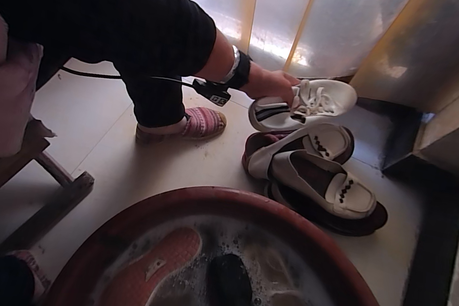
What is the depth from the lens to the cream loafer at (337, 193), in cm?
50.0
